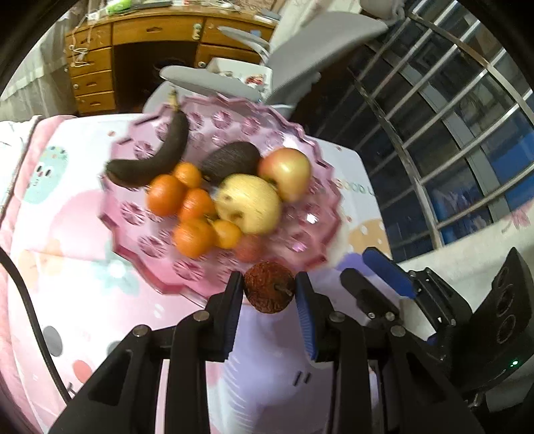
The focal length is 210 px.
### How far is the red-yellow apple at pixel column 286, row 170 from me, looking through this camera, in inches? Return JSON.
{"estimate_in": 8.6}

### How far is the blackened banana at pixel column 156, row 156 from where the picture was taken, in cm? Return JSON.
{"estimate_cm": 20.3}

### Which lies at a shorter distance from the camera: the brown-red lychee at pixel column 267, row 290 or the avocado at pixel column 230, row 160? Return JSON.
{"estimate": "brown-red lychee"}

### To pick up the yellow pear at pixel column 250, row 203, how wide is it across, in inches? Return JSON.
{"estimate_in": 2.9}

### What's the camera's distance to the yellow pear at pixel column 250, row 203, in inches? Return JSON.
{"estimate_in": 7.9}

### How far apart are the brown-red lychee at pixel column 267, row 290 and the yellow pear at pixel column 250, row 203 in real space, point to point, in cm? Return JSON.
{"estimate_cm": 10.9}

